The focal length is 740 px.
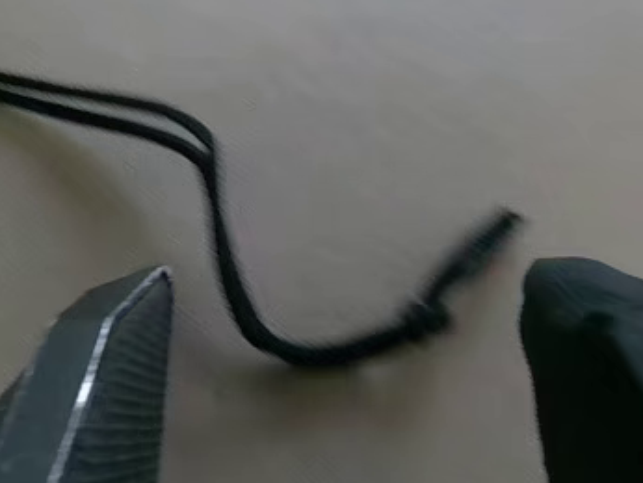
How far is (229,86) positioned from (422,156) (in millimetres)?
40

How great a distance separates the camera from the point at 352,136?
14.3 cm

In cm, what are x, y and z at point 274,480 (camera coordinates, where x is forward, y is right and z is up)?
(10.4, -0.7, -3.4)

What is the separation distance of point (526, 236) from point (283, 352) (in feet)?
0.179

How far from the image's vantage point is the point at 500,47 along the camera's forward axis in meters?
0.164

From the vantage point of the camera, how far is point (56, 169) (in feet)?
0.414

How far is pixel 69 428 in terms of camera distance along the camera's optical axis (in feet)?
0.201

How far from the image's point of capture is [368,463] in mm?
108

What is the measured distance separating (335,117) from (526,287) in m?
0.061

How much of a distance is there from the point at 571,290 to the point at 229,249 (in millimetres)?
56

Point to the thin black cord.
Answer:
(233, 262)

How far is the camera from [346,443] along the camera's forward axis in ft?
0.360

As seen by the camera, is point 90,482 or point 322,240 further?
point 322,240

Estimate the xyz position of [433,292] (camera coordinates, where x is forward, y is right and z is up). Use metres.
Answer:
(0.123, 0.018, -0.009)

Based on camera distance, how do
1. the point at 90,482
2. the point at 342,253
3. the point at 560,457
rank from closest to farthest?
the point at 90,482 < the point at 560,457 < the point at 342,253

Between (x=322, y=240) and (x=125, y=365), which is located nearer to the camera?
(x=125, y=365)

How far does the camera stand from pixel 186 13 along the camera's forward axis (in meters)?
0.148

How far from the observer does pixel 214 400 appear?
110mm
